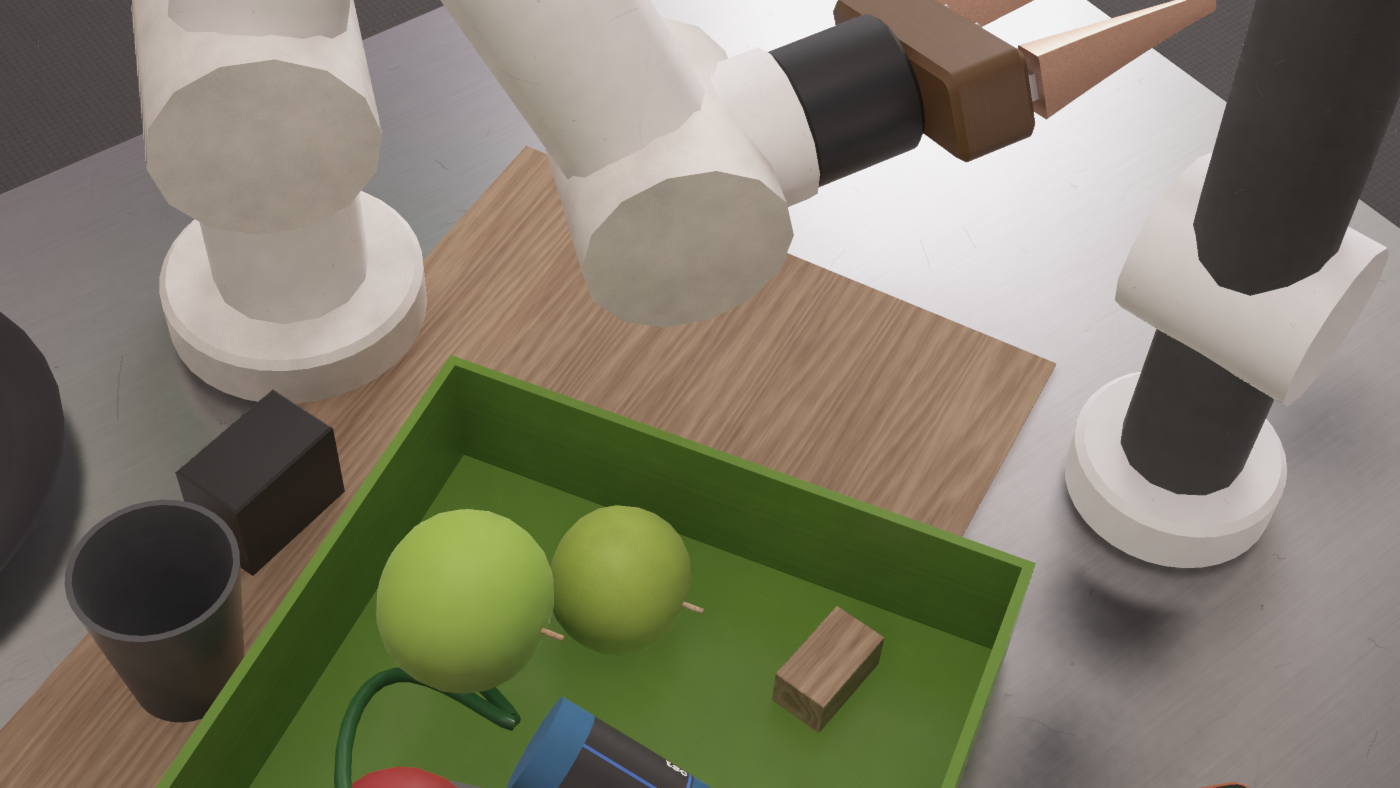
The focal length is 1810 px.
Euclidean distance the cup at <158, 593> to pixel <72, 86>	155.8 centimetres
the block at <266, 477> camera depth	86.3 centimetres
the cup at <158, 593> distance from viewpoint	84.5 centimetres
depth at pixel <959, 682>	86.6 centimetres
